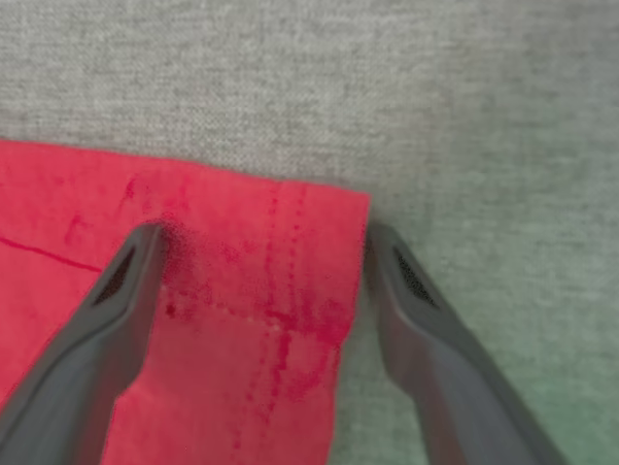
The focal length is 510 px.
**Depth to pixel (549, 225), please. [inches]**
3.7in

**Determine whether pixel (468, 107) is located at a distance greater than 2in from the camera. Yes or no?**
yes

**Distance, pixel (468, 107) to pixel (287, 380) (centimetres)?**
6.2cm

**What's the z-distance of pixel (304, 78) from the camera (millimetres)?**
99mm

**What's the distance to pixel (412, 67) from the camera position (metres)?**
0.097m

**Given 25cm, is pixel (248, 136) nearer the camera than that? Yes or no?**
yes

